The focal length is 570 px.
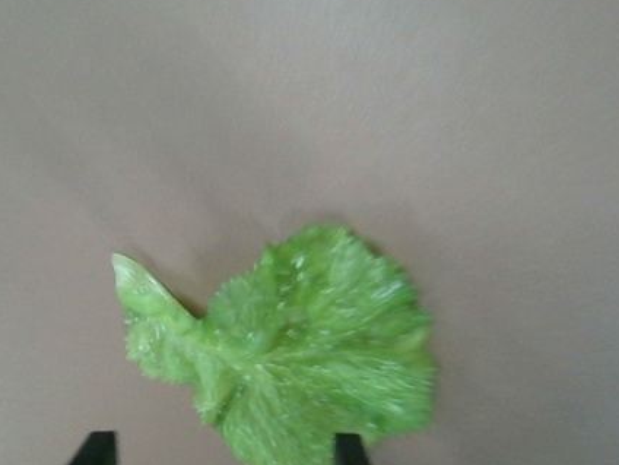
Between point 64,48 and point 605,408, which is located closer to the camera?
point 605,408

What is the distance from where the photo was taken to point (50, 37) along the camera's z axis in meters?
0.28

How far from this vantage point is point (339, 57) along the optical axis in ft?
0.83

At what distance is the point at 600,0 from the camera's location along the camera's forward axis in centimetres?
23.3

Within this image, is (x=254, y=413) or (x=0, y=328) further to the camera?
(x=0, y=328)

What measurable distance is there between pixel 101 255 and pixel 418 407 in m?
0.18

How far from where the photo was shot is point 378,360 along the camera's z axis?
0.855 feet

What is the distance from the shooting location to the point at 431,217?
25.6cm

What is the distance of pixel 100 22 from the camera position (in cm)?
27.4

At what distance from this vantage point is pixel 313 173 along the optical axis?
0.26 meters

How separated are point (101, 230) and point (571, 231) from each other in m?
0.22

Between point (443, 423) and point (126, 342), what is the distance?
0.17 meters

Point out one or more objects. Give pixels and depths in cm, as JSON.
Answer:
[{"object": "leaf", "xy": [300, 354], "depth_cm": 26.8}]

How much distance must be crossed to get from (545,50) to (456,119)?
0.04 m

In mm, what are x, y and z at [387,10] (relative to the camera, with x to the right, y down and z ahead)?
(33, -93, 248)

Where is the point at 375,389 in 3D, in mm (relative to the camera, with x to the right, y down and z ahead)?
(31, 73, 264)

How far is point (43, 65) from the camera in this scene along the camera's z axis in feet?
0.93

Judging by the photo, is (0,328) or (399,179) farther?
(0,328)
